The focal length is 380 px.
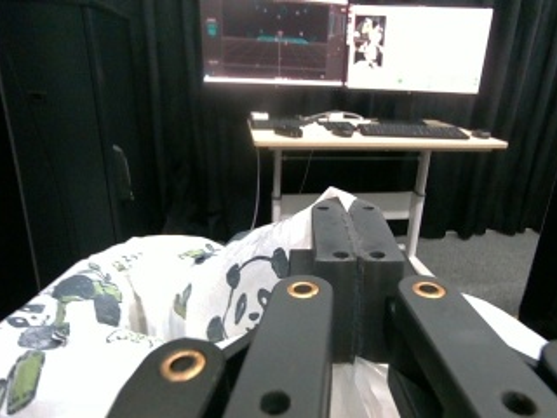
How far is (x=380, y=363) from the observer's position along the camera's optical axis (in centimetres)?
8.2

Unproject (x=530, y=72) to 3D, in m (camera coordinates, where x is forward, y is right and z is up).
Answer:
(1.936, 1.360, 0.740)

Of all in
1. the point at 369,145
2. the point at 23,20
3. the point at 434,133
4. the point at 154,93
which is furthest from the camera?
the point at 154,93

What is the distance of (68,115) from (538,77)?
2259 millimetres

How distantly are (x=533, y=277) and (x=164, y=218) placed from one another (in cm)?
171.2

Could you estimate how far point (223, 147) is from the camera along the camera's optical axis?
6.255ft

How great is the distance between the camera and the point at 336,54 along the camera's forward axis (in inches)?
63.10

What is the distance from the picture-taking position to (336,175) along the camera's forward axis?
6.419ft

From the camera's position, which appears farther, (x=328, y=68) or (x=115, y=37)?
(x=328, y=68)

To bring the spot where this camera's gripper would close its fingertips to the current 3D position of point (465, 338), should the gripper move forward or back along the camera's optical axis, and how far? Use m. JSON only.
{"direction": "back", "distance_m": 0.056}

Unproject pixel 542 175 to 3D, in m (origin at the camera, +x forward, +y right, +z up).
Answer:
(2.183, 1.612, 0.208)

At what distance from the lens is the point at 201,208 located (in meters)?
2.05

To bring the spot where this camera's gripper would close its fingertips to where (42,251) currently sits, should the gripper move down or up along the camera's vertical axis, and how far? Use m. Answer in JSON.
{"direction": "down", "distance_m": 0.132}

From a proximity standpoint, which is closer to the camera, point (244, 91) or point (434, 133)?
point (434, 133)

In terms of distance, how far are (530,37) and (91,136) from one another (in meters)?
2.08

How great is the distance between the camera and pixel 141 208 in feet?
5.55

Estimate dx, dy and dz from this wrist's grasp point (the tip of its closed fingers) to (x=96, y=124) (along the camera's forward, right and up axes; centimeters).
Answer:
(108.7, -57.4, 26.7)

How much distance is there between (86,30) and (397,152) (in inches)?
54.99

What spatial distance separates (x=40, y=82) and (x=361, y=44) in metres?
1.18

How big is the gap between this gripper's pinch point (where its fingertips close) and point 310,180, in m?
1.88

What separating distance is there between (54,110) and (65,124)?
46 millimetres

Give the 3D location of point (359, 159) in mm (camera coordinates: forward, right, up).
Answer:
(1897, 414, 252)

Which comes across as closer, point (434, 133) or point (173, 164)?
point (434, 133)

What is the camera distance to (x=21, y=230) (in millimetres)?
1096

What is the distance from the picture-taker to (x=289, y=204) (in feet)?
6.01

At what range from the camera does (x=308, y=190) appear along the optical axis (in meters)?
1.99

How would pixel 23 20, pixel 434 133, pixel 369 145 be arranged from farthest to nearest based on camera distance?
pixel 434 133
pixel 369 145
pixel 23 20
